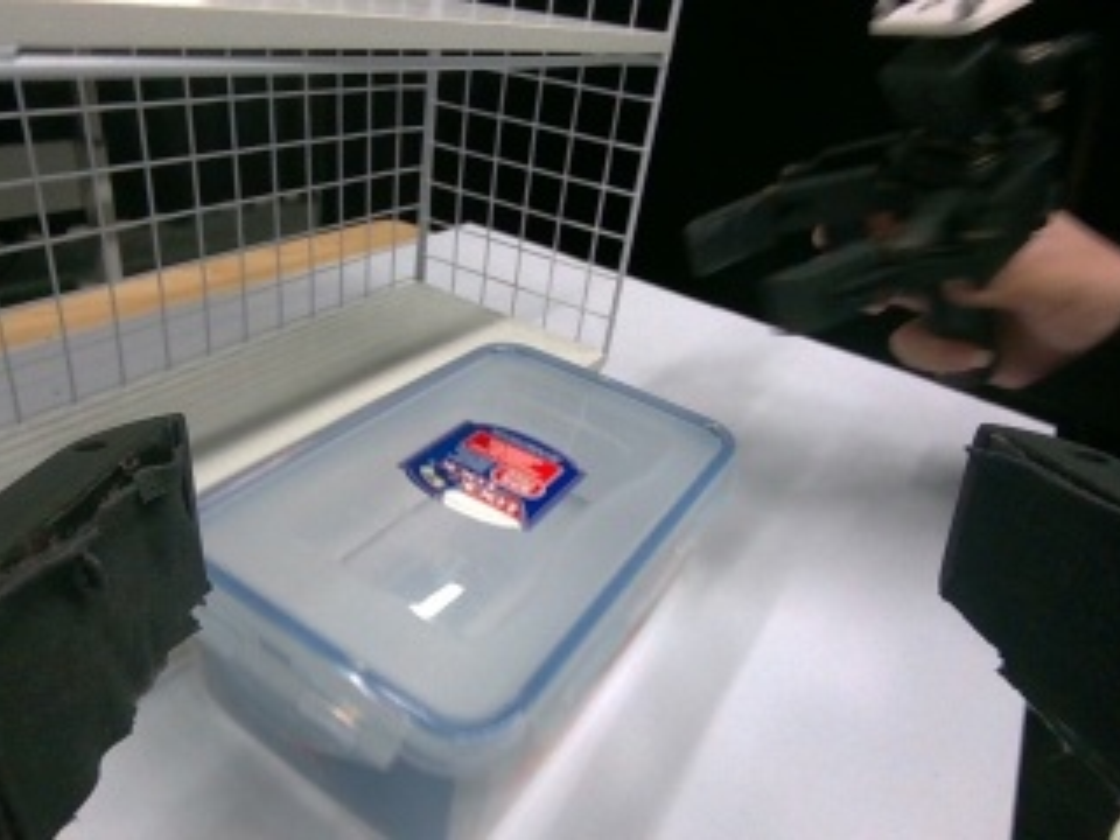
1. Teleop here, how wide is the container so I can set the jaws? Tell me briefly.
From the image, the width of the container is estimated at 12.9 centimetres.
